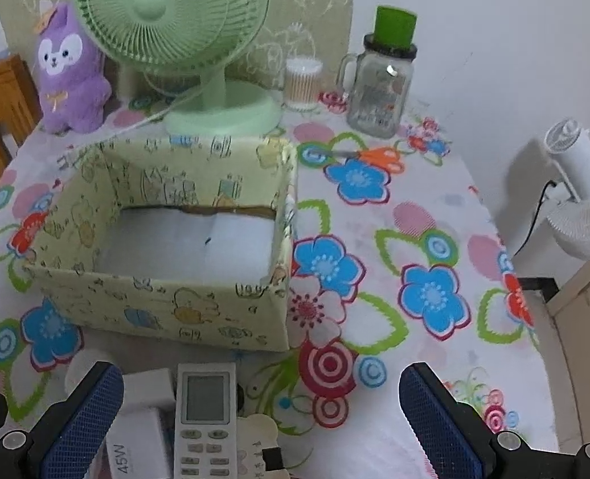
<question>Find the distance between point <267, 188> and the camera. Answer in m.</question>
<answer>0.332</answer>
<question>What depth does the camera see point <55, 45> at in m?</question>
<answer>0.379</answer>
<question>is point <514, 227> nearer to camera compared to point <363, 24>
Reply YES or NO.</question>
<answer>NO.</answer>
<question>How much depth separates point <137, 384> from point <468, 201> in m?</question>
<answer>0.205</answer>
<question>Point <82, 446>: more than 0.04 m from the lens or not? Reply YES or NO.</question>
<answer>YES.</answer>
